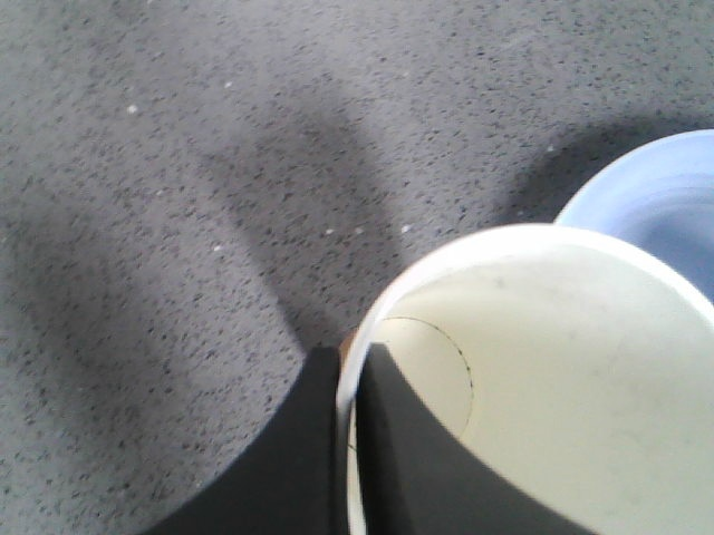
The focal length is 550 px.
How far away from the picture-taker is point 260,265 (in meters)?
0.264

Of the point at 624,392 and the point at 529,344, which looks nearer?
the point at 624,392

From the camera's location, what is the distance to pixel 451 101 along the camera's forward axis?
28.9 centimetres

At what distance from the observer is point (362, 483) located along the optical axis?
0.101 meters

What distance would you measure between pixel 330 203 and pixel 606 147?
0.151 meters

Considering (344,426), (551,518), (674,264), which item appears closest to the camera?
(551,518)

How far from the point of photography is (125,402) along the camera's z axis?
24.9 centimetres

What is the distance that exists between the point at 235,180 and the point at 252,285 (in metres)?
0.053

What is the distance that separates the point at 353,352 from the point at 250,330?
0.162m

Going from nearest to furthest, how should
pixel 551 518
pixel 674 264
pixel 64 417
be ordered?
pixel 551 518
pixel 64 417
pixel 674 264

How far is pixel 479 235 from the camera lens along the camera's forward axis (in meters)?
0.113

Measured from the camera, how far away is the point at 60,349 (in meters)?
0.251

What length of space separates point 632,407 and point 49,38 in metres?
0.300

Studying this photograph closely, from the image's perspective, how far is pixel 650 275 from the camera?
115 mm

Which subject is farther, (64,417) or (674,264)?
(674,264)

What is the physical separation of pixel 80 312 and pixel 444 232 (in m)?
0.176

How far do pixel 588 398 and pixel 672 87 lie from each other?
24.2 centimetres

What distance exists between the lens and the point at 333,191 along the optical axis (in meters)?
0.274

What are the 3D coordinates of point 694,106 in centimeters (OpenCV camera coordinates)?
(19.3, -7.6, 30.6)

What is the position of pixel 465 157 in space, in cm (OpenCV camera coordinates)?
(6.3, -4.5, 28.4)

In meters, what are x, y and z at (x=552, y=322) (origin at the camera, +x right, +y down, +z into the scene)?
(0.053, 0.020, 0.142)

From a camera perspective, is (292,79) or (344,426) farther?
(292,79)

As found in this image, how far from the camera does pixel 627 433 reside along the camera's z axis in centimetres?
13.0
